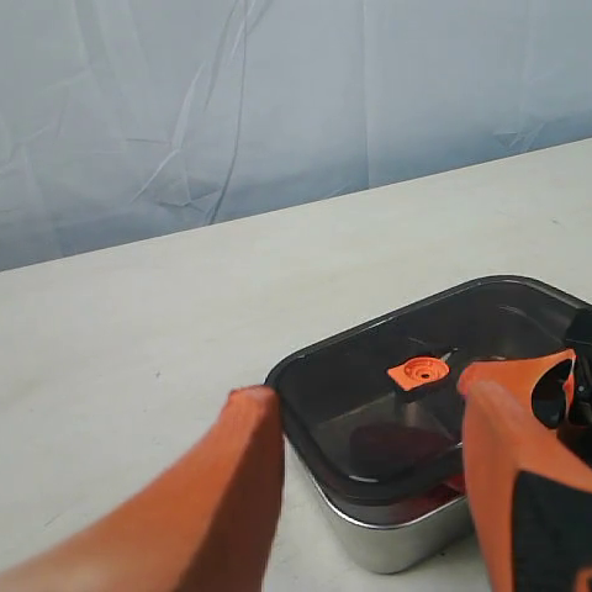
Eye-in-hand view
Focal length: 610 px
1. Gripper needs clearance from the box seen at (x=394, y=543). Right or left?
left
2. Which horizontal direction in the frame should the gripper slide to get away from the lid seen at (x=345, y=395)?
right
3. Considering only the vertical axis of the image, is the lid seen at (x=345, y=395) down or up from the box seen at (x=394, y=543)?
up
